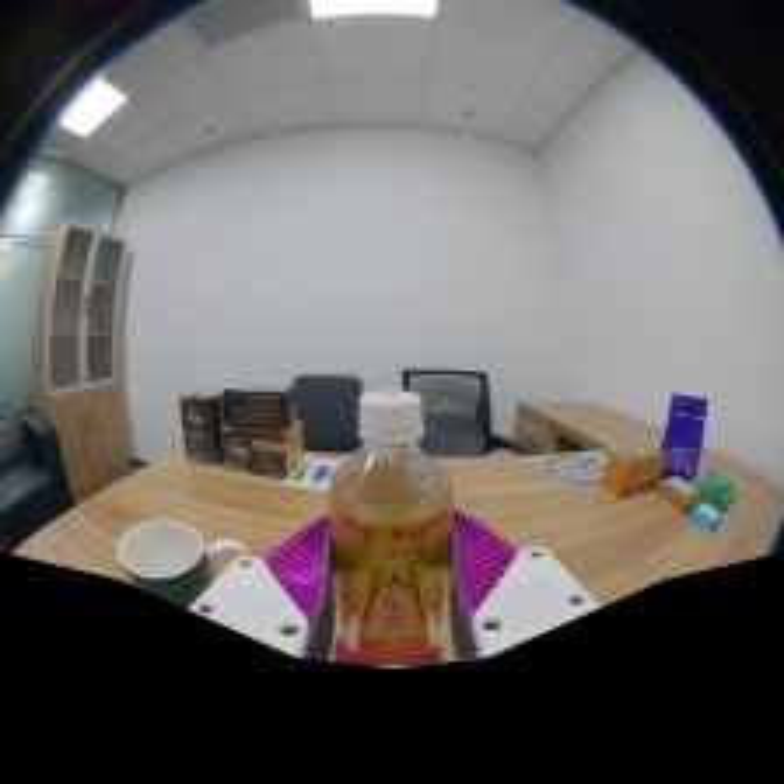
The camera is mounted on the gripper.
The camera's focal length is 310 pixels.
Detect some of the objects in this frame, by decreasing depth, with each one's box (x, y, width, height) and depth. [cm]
black office chair: [294, 374, 70, 78]; 147.4 cm
black office chair: [402, 368, 126, 87]; 131.3 cm
wooden cabinet: [514, 402, 88, 53]; 111.2 cm
black box: [178, 392, 42, 74]; 53.4 cm
black box: [220, 420, 81, 60]; 53.4 cm
black box: [224, 385, 70, 45]; 53.0 cm
orange box: [602, 448, 63, 49]; 41.5 cm
purple basket: [452, 511, 66, 147]; 9.6 cm
purple basket: [266, 514, 66, 144]; 9.2 cm

